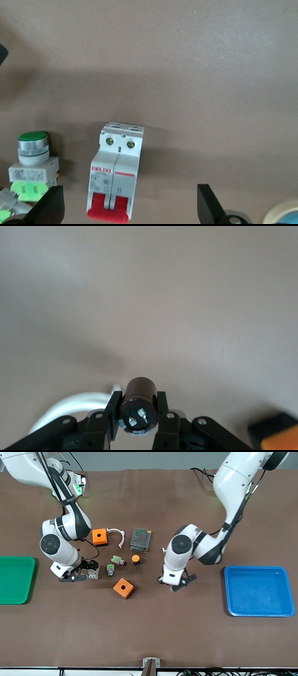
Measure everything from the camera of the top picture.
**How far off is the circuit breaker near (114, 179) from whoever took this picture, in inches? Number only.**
6.9

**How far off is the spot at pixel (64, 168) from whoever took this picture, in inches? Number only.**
9.6

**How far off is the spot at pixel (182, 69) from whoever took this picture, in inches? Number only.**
8.6

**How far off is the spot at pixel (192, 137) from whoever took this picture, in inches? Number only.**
9.1

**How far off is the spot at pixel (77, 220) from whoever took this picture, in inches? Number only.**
10.1

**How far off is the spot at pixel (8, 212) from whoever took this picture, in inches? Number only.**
8.9

